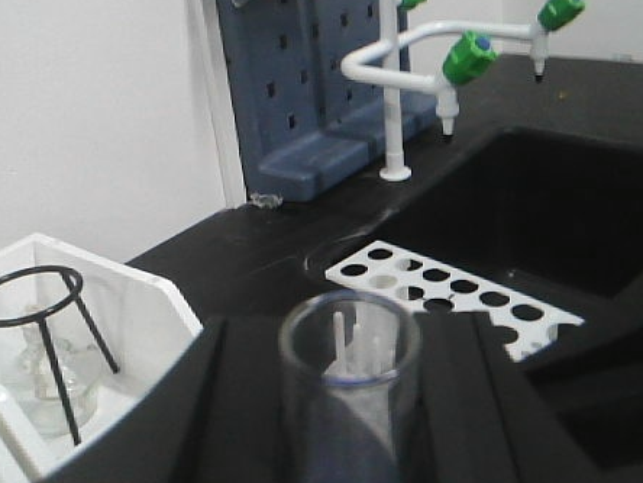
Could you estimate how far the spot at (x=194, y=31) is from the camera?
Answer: around 85.1 centimeters
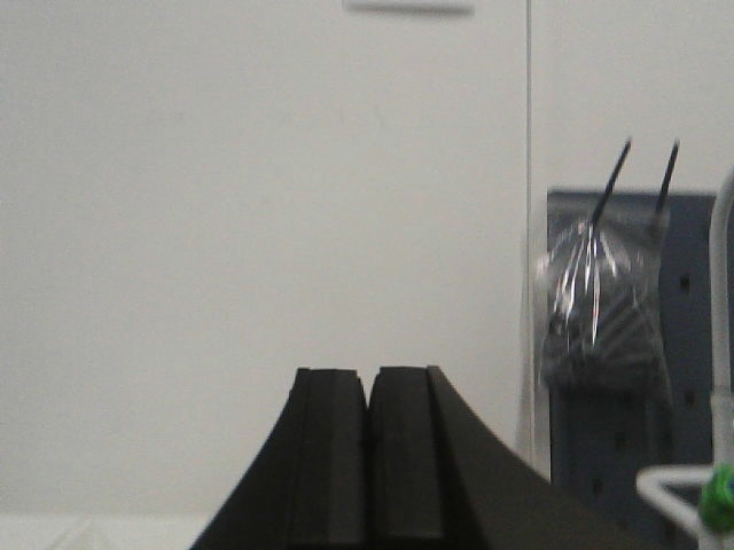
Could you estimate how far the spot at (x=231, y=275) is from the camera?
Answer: around 83.5 centimeters
